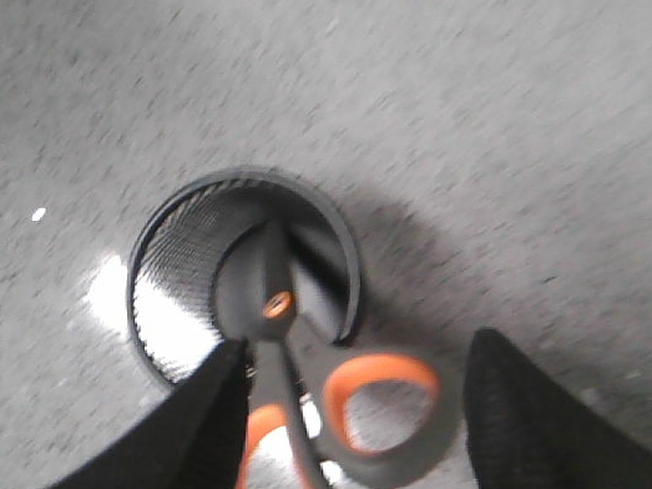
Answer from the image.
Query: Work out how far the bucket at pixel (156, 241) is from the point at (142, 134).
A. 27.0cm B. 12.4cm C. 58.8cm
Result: B
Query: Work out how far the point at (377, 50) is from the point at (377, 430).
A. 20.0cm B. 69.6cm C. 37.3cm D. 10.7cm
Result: A
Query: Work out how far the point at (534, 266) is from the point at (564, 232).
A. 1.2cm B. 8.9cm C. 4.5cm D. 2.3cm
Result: D
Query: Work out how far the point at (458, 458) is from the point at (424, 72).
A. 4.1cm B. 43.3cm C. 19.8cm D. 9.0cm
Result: C
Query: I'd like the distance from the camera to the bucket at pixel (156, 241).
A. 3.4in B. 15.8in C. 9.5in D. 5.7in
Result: C
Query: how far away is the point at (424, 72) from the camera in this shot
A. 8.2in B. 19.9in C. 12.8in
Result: C
